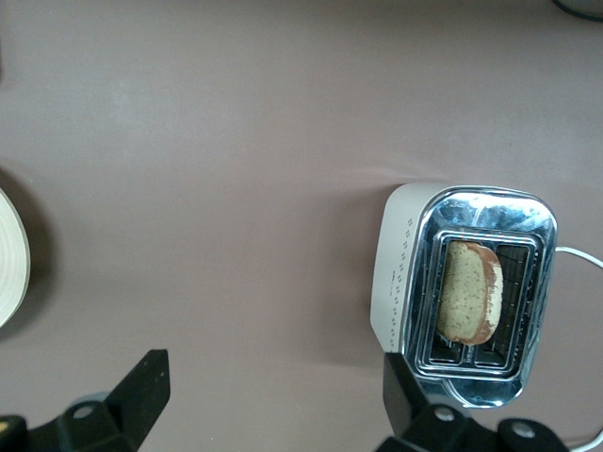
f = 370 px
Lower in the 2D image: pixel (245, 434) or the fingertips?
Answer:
pixel (245, 434)
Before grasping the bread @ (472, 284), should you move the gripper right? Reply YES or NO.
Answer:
YES
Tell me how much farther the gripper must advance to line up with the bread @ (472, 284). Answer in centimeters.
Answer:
19.7 centimetres
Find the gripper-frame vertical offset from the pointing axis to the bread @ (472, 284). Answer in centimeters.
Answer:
2.1 centimetres down
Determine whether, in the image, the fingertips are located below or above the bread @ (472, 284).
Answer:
below
